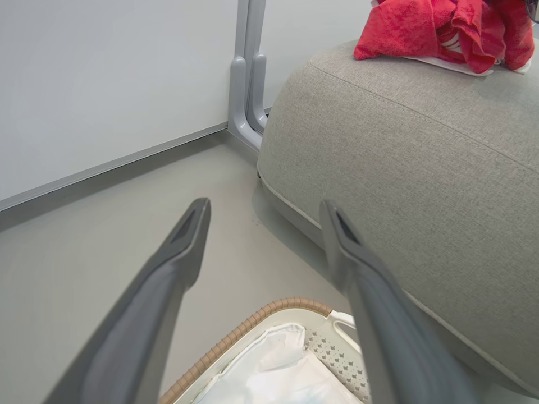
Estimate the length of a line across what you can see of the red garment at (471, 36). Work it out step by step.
Real size ≈ 19.7 cm
Opposite edges: (361, 36), (532, 36)
Apparent size = 532 - 361 = 171 px
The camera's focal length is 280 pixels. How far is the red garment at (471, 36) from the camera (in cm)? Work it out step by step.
Distance from the camera = focal length · real size / apparent size = 280 · 19.7 / 171 = 32.3 cm
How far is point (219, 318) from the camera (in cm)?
39.7
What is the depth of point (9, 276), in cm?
38.8
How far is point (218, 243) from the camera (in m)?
0.493
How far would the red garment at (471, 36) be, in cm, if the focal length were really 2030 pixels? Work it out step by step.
Distance from the camera = focal length · real size / apparent size = 2030 · 19.7 / 171 = 233.9 cm
